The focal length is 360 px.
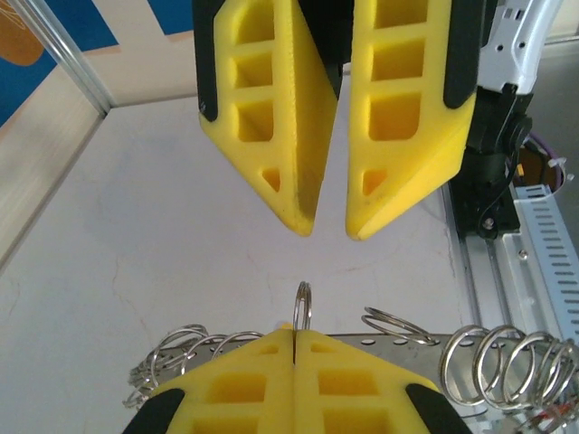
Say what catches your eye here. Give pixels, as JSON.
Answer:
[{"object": "keyring", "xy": [306, 302]}]

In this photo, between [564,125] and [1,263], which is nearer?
[564,125]

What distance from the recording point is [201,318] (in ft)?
1.50

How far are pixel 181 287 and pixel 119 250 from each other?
0.14m

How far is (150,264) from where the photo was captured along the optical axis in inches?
20.91

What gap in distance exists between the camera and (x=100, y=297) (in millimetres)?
516

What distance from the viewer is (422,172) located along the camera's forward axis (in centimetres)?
7.8

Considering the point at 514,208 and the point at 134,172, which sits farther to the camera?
the point at 134,172

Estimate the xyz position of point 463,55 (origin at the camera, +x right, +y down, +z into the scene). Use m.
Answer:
(0.035, -0.032, 0.071)

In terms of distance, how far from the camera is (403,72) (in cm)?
8.2

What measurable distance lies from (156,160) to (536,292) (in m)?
0.63

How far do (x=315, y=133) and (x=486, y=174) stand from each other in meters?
0.41

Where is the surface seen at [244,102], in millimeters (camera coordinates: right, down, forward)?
(-11, -28, 88)

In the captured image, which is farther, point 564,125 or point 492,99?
point 564,125

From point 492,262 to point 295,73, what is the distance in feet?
1.35

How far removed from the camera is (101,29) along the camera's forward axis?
2.369 feet

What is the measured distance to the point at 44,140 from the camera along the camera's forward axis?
2.369 feet

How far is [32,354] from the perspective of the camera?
1.594 feet
